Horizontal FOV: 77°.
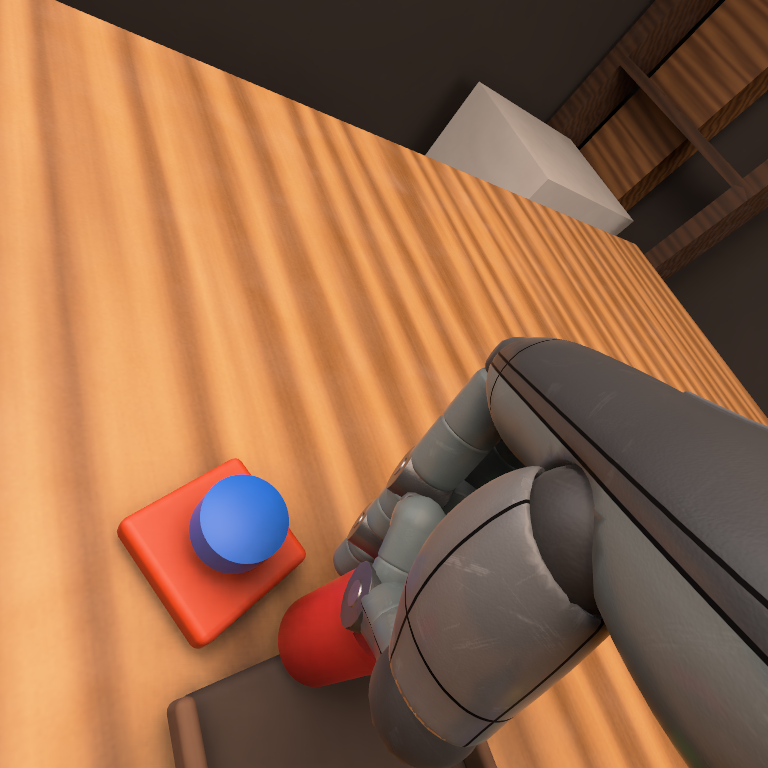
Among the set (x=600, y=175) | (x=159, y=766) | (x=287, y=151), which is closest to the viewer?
(x=159, y=766)

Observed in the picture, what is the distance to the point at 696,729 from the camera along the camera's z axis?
0.183 ft

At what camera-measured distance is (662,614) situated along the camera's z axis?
6.1 cm

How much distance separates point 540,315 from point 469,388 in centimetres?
44.8

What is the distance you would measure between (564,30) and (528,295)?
1.739m

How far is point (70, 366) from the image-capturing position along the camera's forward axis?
224 mm

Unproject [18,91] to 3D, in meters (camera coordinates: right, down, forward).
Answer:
(-0.226, -0.181, 0.295)

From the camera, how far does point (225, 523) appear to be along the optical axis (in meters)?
0.180

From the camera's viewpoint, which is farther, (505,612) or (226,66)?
(226,66)

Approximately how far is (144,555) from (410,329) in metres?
0.264

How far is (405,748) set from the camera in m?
0.098

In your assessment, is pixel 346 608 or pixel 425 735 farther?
pixel 346 608

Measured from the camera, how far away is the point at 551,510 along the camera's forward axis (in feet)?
0.272

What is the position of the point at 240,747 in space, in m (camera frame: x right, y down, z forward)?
(-0.052, 0.133, 0.175)

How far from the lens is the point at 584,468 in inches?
3.30

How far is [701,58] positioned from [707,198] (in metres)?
0.508

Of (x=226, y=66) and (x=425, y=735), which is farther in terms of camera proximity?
(x=226, y=66)

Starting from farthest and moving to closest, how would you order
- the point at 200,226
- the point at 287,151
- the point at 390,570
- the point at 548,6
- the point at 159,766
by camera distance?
the point at 548,6 → the point at 287,151 → the point at 200,226 → the point at 159,766 → the point at 390,570

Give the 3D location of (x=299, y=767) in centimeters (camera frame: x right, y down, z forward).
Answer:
(-3.2, 14.6, 18.1)

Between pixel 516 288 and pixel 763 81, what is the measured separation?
1.929 m

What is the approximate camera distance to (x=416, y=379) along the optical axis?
365mm

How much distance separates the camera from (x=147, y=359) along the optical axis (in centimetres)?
24.8

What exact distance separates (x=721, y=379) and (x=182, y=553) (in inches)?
38.26
